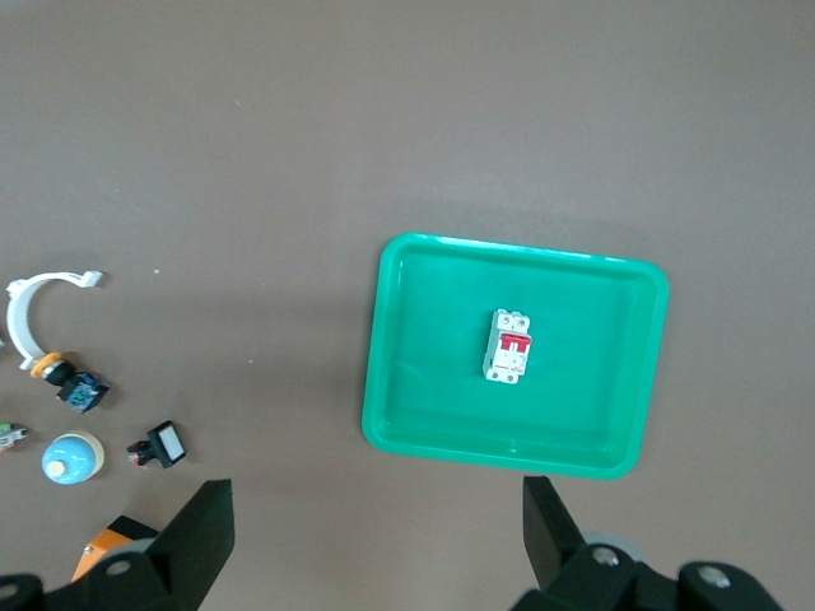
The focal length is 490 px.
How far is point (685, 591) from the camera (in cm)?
9.4
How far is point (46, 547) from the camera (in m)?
0.652
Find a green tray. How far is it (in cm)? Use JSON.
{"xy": [569, 419], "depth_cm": 60.9}
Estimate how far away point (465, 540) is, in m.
0.632
